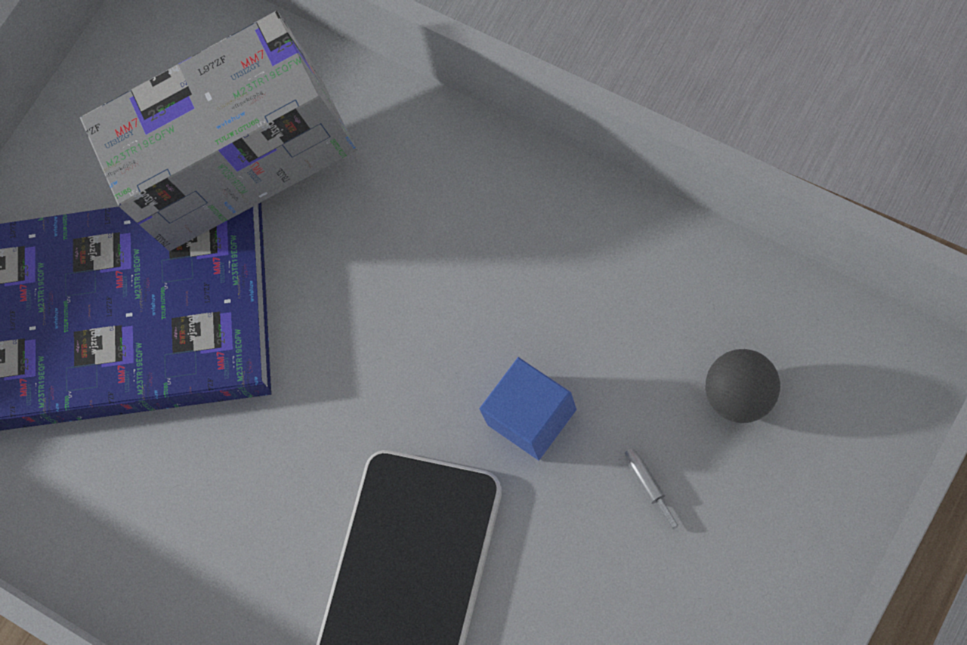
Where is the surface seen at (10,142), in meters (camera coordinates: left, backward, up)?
(0.290, -1.058, 0.111)

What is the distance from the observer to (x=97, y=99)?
1.059m

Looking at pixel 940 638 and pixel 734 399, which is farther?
pixel 940 638

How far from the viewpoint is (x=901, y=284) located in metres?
0.923

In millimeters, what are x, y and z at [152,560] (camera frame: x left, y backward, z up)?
(184, -957, -132)

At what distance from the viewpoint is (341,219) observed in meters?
1.009

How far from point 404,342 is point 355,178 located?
0.108 meters

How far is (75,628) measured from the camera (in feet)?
3.034

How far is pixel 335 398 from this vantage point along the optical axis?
3.193 ft

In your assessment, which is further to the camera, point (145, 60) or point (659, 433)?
point (145, 60)

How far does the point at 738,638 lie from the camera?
2.947 feet

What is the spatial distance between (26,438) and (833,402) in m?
0.457

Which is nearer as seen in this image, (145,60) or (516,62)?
(516,62)

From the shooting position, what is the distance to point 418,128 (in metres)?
1.022

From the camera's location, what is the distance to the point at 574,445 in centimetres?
94.5

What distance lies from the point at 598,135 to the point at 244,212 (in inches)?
8.24

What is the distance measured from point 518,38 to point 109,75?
91.9cm
